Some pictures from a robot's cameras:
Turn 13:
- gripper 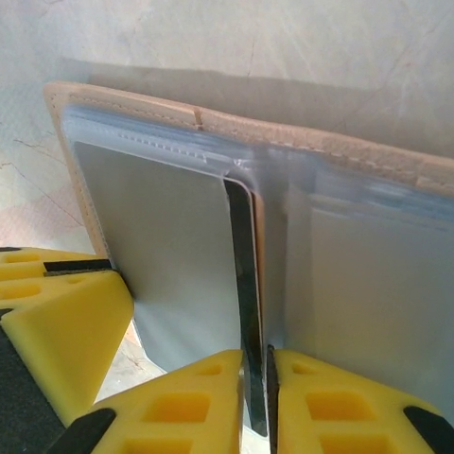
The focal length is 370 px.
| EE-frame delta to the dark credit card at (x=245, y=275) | 0.1 in left, 0.9 in up and 0.3 in forward. |
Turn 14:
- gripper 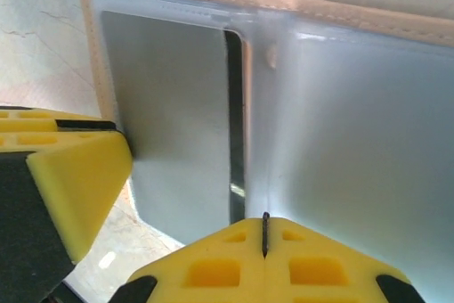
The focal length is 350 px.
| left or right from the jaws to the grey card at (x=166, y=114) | Left. |
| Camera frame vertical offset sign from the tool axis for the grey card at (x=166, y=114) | Up. |
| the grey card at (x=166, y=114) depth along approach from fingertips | 1.7 in. |
